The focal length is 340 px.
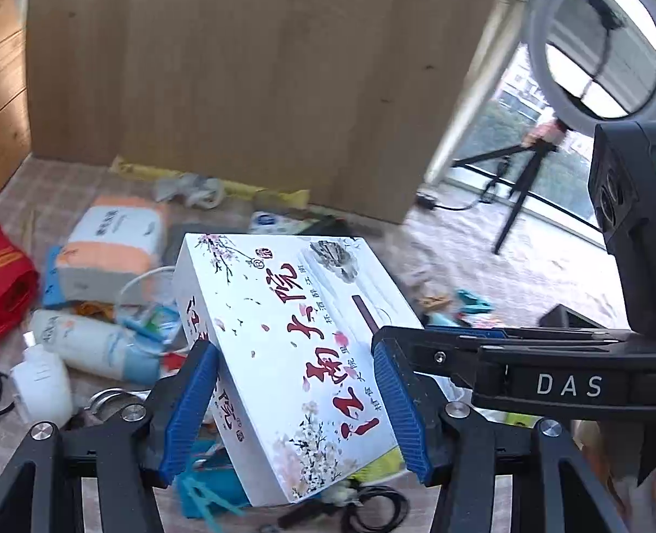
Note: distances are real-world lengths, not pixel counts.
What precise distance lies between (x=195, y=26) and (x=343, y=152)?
8.58 inches

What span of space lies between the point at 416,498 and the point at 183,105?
0.468 meters

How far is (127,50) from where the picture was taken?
260mm

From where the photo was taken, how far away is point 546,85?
0.988ft

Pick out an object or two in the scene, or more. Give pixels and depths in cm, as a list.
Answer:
- white box (287, 345): 13.0 cm

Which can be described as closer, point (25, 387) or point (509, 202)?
point (25, 387)

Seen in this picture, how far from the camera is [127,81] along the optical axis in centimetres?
28.5

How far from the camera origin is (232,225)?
36.2 centimetres

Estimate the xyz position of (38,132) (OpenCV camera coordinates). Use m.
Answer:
(-0.391, -0.184, 0.300)

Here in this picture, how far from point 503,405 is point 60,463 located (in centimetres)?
11.6

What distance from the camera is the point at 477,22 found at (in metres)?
0.259

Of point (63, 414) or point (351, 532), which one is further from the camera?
point (351, 532)

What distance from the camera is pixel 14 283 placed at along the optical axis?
0.685 feet

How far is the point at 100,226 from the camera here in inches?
9.58

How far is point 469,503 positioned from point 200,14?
0.392 metres

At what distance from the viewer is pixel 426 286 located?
1.293 ft

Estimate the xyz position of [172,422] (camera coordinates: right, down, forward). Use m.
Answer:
(-0.037, 0.039, 0.070)

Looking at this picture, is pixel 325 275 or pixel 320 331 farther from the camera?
pixel 325 275
